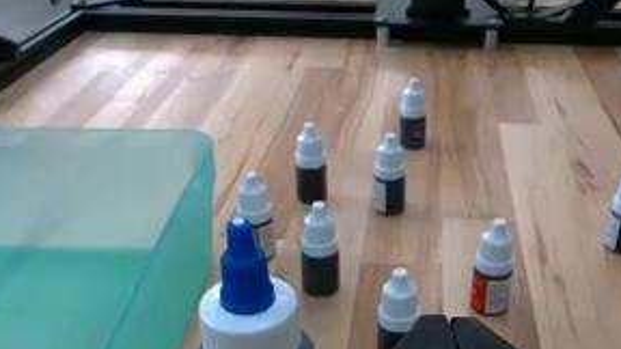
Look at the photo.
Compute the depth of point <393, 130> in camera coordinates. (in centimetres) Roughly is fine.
around 53 centimetres

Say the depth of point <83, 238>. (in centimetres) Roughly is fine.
around 40 centimetres

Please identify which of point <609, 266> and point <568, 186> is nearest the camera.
point <609, 266>

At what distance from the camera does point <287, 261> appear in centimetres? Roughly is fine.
around 38 centimetres

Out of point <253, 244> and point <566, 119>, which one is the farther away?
point <566, 119>

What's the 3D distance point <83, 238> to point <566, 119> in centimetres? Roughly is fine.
around 36 centimetres

